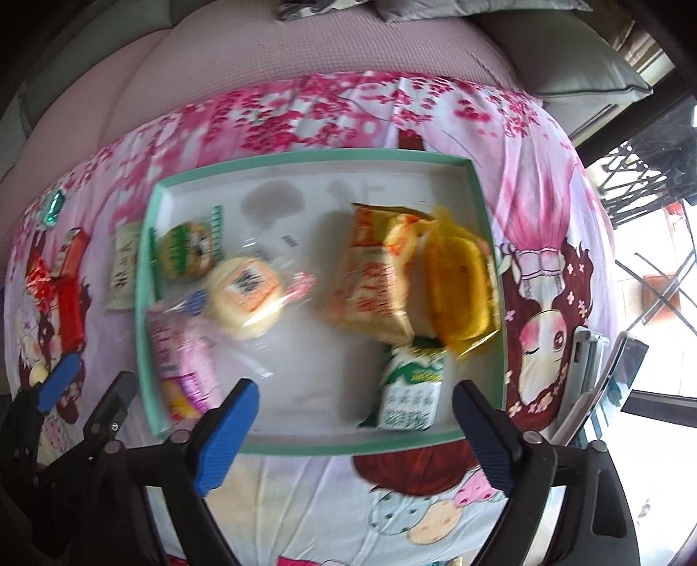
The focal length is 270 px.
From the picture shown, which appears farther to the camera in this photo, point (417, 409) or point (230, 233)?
point (230, 233)

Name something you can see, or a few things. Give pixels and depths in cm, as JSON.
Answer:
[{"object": "snack", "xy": [410, 388], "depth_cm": 17.8}, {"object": "teal tray", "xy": [314, 156], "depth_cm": 19.4}]

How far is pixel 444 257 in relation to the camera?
17.8 cm

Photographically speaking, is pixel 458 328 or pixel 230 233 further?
pixel 230 233

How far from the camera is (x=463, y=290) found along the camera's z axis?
0.17 metres

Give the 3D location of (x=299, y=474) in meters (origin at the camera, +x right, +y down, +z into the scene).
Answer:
(-0.046, 0.144, 0.195)

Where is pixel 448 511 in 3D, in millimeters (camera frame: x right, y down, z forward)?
(94, 202, 196)

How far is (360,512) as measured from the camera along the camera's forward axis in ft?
0.63

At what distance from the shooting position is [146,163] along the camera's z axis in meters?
0.21

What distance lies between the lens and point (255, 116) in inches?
8.64

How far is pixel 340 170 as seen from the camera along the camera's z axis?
0.694 feet

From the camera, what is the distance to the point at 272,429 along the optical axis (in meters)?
0.20

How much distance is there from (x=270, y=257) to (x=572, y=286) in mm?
305

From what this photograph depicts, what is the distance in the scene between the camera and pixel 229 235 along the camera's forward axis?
0.675ft

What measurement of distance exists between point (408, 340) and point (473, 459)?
14.3 centimetres

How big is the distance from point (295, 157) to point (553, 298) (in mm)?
275

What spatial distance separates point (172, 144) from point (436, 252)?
306 mm
